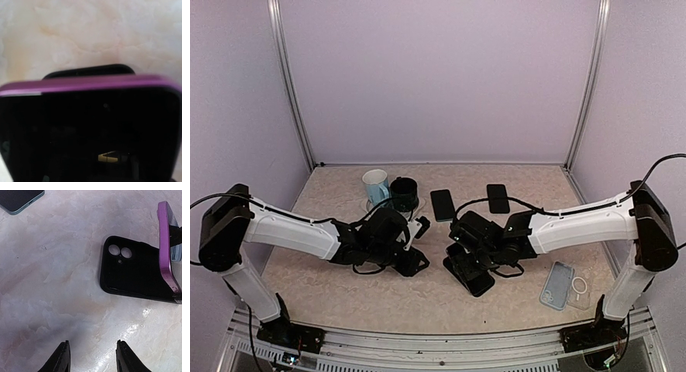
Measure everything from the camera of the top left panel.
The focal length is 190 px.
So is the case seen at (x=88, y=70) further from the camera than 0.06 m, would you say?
Yep
